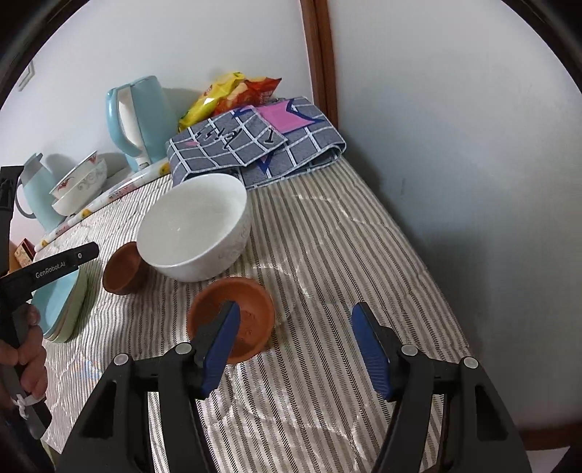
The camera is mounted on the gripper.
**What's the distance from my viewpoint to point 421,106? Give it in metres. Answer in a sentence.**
Along the camera's viewing axis, point 421,106 is 0.241 metres out.

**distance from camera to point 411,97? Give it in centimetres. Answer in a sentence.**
The range from the camera to point 411,97 is 25.2 centimetres.

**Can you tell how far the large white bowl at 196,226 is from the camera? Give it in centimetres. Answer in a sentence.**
In this image, the depth of the large white bowl at 196,226 is roughly 23.7 centimetres.

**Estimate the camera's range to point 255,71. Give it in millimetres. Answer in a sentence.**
Looking through the camera, point 255,71 is about 430 millimetres away.

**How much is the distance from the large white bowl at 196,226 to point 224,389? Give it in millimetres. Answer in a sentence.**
The distance from the large white bowl at 196,226 to point 224,389 is 174 millimetres.

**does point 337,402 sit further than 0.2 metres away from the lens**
No

